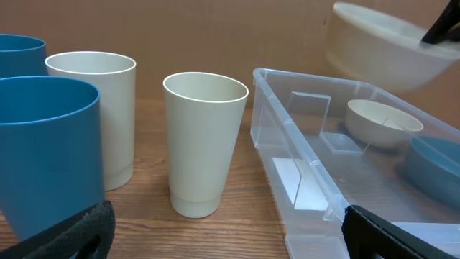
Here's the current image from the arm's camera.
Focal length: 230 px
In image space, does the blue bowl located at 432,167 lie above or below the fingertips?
Above
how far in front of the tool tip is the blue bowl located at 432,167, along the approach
Approximately 23.5 cm
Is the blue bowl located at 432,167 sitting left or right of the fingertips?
Right
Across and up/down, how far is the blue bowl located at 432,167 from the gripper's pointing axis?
32.2 cm to the right, 14.4 cm down
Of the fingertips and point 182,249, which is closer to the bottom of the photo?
Point 182,249
